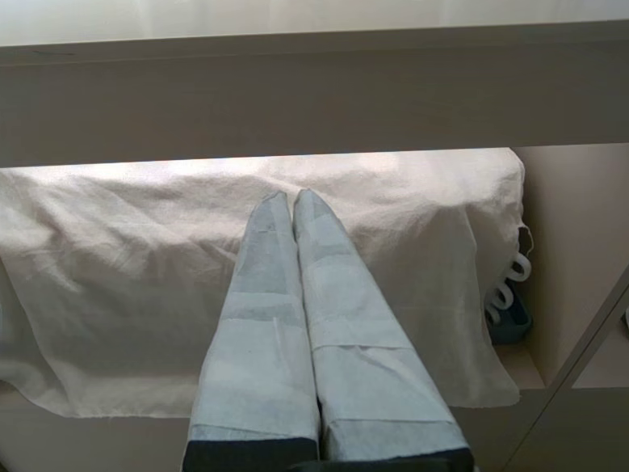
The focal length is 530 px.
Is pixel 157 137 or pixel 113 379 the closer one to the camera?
pixel 157 137

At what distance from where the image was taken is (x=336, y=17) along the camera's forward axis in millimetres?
381

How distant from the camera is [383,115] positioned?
41.9 centimetres

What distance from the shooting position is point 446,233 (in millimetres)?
674

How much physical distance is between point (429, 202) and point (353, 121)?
0.280m

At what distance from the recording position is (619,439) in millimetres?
868

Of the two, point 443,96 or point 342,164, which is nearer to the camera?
point 443,96

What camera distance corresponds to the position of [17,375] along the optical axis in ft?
2.223

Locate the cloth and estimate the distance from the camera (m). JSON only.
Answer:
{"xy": [116, 280], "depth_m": 0.669}

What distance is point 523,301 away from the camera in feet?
2.542

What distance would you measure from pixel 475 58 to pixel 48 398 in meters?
0.653

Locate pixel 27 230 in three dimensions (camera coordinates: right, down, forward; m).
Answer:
(-0.379, -0.007, 0.655)

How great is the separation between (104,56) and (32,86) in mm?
63

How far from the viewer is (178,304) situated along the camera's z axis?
68.6 centimetres

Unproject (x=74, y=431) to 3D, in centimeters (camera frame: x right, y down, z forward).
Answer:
(-34.4, 28.1, 71.9)

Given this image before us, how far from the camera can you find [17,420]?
2.278 feet

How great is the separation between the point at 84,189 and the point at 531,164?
60.7 cm

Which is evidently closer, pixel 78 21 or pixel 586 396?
pixel 78 21
